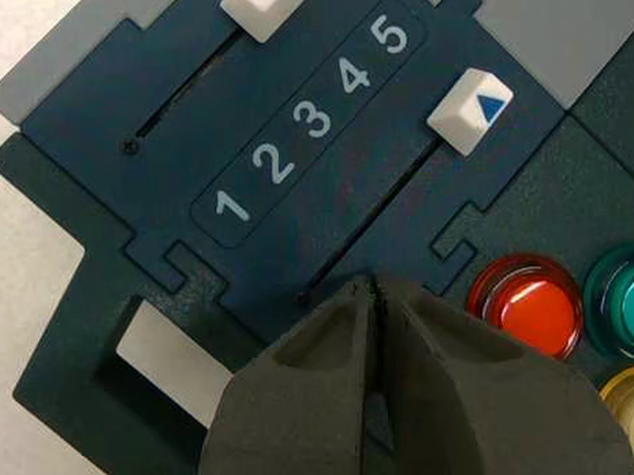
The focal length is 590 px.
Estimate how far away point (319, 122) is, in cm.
15.0
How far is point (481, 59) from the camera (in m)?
0.158
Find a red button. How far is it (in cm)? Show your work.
Pixel: (524, 292)
Edge pixels: (484, 271), (580, 325)
Size in the image = sqrt((580 - 484)^2 + (325 - 271)^2) = 110 px
True size: about 2.8 cm
Depth = focal length * true size / size in the image = 590 * 2.8 / 110 = 15.0 cm
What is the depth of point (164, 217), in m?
0.142
